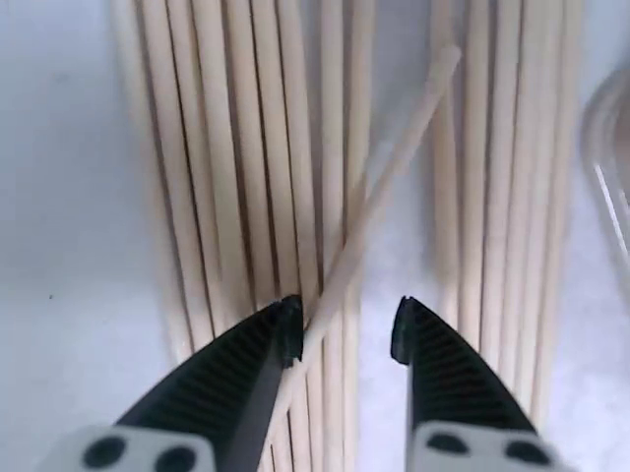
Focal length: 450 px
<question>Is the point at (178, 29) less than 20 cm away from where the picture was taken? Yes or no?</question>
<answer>Yes.</answer>
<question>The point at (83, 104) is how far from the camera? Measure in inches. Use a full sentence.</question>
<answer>From the lens, the point at (83, 104) is about 4.9 in away.</answer>
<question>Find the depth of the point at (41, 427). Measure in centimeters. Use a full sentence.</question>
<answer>From the lens, the point at (41, 427) is about 14.6 cm away.</answer>
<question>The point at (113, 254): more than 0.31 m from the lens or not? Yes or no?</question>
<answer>No.</answer>
